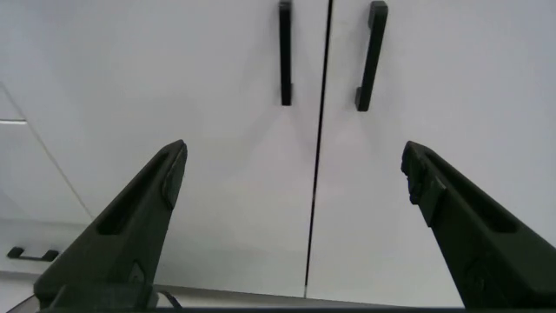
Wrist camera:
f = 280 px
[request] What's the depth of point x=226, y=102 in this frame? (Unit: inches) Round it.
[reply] 13 inches
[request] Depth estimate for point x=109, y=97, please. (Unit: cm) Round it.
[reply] 34 centimetres
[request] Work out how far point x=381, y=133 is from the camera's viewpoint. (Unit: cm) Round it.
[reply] 33 centimetres
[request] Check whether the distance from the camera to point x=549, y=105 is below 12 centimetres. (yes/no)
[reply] no
